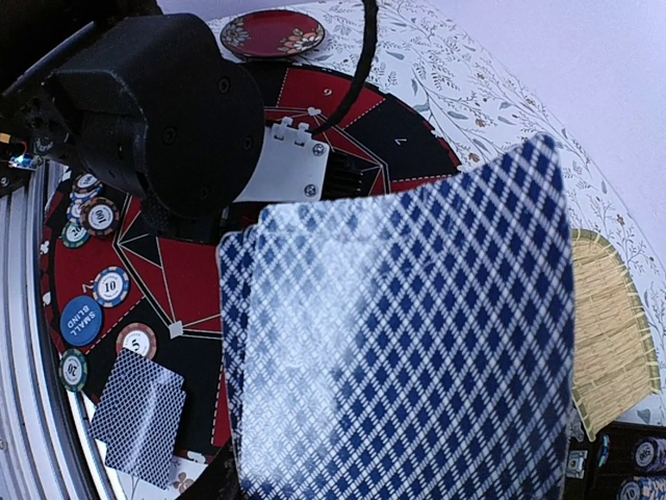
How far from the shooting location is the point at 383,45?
0.502 meters

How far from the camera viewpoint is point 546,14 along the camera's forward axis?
40.4 centimetres

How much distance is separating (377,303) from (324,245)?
0.046 feet

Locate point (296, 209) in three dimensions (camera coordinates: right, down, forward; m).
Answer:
(-0.007, -0.007, 0.066)

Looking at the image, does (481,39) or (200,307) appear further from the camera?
(481,39)

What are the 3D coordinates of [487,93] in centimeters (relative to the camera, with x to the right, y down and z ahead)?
(23.4, -23.8, 47.5)

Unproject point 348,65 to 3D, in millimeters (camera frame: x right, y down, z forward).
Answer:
(19, -263, 463)

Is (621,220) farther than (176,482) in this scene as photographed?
Yes

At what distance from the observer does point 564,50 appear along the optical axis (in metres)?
0.411

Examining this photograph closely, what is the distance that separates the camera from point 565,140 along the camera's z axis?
0.453m

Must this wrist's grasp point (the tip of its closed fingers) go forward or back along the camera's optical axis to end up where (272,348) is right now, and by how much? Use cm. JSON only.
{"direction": "back", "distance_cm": 3.0}

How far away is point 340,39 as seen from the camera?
496 mm

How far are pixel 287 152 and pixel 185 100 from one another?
9.8 cm

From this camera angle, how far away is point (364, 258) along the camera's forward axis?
0.200 feet

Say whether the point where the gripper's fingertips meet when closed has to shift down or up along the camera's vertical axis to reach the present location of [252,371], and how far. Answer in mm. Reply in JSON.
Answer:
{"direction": "up", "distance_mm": 29}

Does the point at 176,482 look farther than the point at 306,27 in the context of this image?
No

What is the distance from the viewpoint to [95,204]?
296 mm

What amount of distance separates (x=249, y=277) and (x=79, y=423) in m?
0.315

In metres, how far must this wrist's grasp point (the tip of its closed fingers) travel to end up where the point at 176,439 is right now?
0.209

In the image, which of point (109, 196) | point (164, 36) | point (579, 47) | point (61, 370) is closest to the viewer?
point (164, 36)

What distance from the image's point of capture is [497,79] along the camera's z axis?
0.500 m

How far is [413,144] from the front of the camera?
398 millimetres

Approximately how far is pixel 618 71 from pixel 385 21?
0.401 meters

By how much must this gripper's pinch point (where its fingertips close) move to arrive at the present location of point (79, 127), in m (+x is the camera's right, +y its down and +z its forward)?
(-0.100, -0.099, 0.014)

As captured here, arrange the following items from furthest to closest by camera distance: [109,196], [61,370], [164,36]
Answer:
[109,196] > [61,370] > [164,36]
